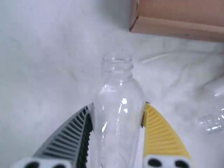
What's the distance from my viewpoint to the point at 129,34, in centimeters? Round it. The point at 129,34 sits about 17 cm away.
how far the point at 48,52 from the point at 16,81
Use centimeters. Round it. About 5 cm apart.
From this vantage point, how far off is the point at 31,12, in centimeters? Round it. Maybe 17 cm.
Taking 7 cm as the threshold, is the point at 48,52 beyond it from the camera? yes
How far off is the point at 176,67 from whoever took this picture, in centimeters? Round it. 17 cm from the camera.
The point at 8,57 — depth, in centimeters? Round it. About 17 cm.
Measure the straight-line distance from the point at 8,57 to the point at 129,34. Use centimeters. Round it. Best guess: 13 cm.
